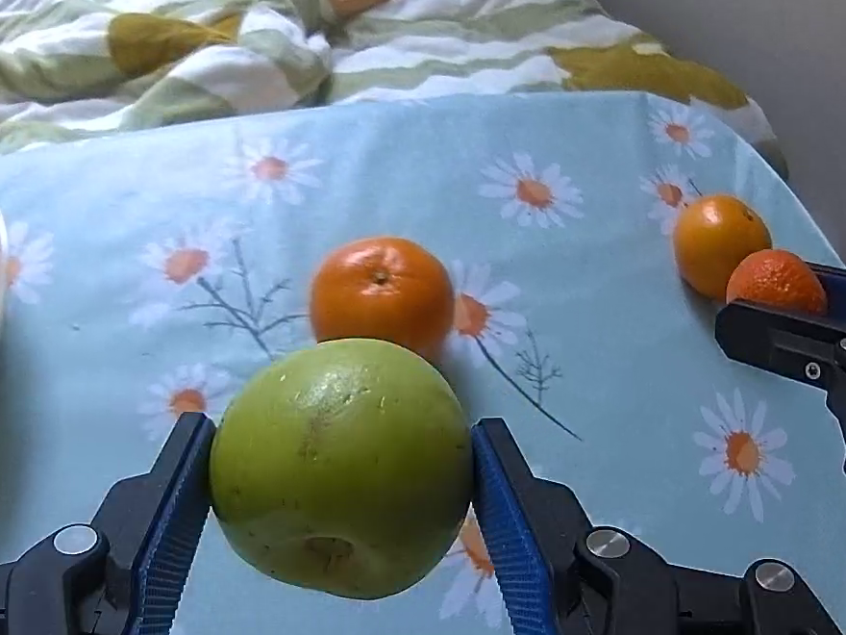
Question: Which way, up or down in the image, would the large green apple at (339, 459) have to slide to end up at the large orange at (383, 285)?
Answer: up

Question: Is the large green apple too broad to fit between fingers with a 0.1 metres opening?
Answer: no

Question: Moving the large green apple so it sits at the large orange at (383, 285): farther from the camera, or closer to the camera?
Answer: farther

